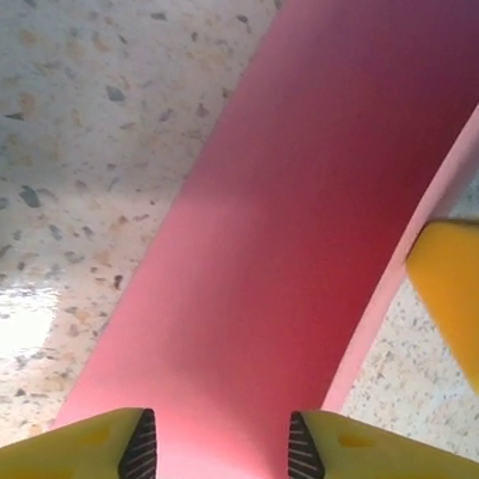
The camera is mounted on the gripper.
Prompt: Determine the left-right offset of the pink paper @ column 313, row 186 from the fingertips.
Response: 2.3 cm to the right.

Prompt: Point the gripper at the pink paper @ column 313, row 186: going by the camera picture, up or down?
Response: Looks like up.

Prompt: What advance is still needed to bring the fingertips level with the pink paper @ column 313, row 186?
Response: Around 6.7 cm to go.

